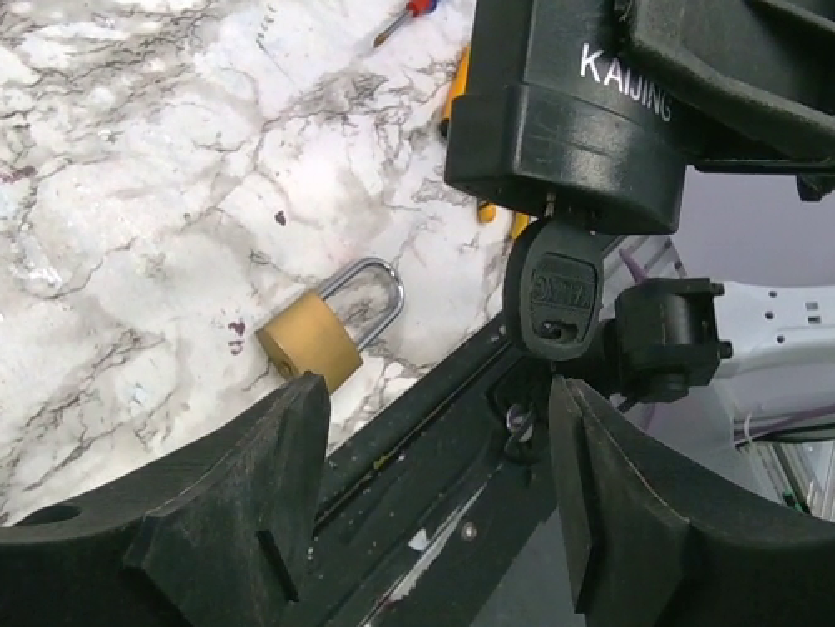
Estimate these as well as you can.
(1) Suppose the image is mirrored across its horizontal midline. Is the black padlock then left or right of centre?
Solution: Right.
(2) Would pulling the black padlock to the left bring it closer to the centre of the photo?
Solution: Yes.
(3) If a level laser beam moves downward across the image from its top, which of the black padlock or the key near <553, 286> does it cross first?
Solution: The black padlock.
(4) If you read the photo like a line of Hebrew text, does the key near <553, 286> come after or before the middle?
Solution: Before.
